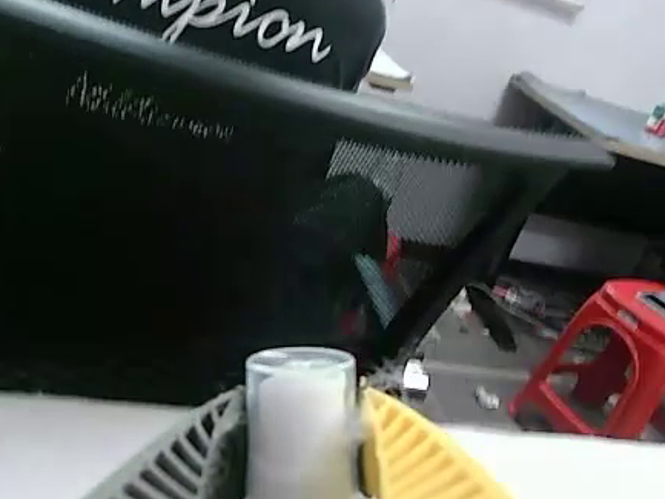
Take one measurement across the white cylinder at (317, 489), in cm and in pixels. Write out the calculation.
Actual span: about 2.0 cm
Edge pixels: (248, 489), (357, 489)
Span in pixels = 357 - 248 = 109 px
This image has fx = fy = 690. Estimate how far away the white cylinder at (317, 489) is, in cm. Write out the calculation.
Depth = focal length * actual span / span in pixels = 690 * 2.0 / 109 = 12.7 cm
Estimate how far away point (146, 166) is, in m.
0.462
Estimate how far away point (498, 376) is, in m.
1.943
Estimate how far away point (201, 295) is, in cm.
56.9
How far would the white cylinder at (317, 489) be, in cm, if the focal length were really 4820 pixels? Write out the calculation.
Depth = focal length * actual span / span in pixels = 4820 * 2.0 / 109 = 88.4 cm
